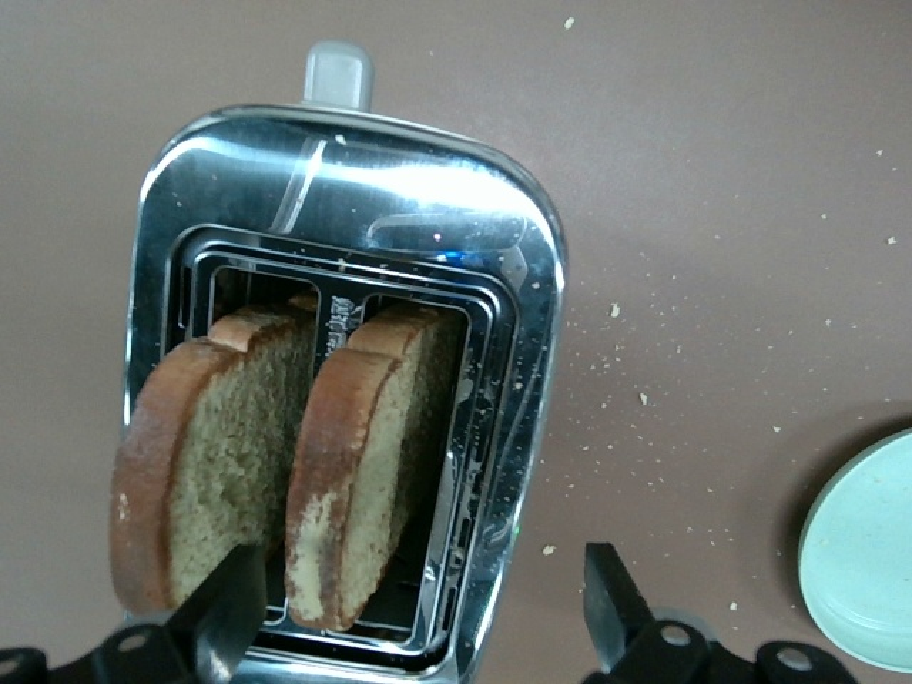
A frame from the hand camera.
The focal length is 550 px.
1. How far to the left or right of where the gripper is pointing is the mint-green plate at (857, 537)? Report lengths in millimeters.
right: 298 mm
2. Fingertips to the toaster, what's the distance? Report lengths in millimeters.
roughly 115 mm
3. How much up-down offset separates the slice at (375, 423) from the TCP's approach line in the tool frame? Report lengths in millimeters.
up: 40 mm
4. Tell me whether the slice at (375, 423) sits left of the fingers. Reply YES or NO.
YES
5. find the forward offset of the mint-green plate from the fingertips along the approach axis
Report lengths in millimeters.
roughly 227 mm
6. what depth is the slice at (375, 423) at
Report lengths in millimeters.
roughly 160 mm
